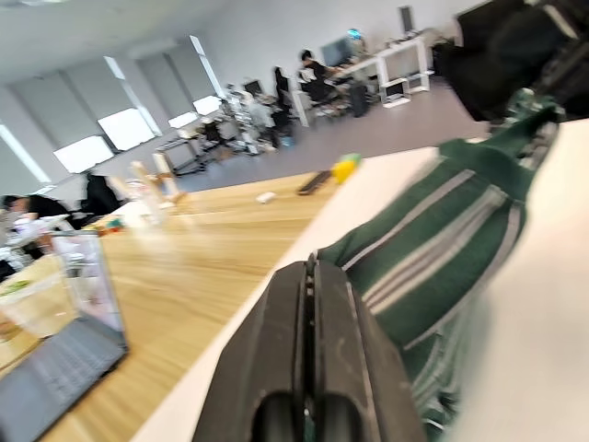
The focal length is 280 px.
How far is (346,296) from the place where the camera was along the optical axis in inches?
2.79

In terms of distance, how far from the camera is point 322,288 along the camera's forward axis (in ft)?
0.242

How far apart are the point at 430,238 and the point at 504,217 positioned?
0.044 metres

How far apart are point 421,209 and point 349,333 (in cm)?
10.0

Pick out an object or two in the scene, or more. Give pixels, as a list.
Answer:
- wooden desk (184, 277)
- laptop (63, 367)

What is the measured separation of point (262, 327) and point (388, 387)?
2.9 centimetres

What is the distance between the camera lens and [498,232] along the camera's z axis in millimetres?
140

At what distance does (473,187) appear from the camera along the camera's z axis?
14.5 cm

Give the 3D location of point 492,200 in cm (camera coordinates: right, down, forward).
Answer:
(9.8, -2.1, 14.4)

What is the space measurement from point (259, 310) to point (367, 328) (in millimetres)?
26

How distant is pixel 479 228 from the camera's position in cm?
13.8

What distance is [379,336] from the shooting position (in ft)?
0.208

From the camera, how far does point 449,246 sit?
133 millimetres

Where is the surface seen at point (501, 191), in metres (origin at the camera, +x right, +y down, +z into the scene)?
(0.104, -0.025, 0.146)

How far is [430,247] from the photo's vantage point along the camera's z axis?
132 mm
